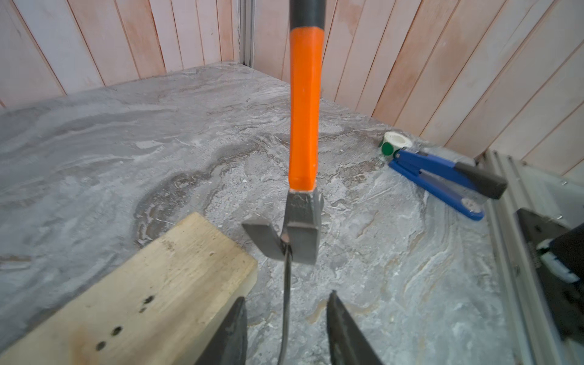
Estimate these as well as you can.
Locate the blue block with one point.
No blue block in this image.
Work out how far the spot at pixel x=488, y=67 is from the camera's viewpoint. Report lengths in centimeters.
41.4
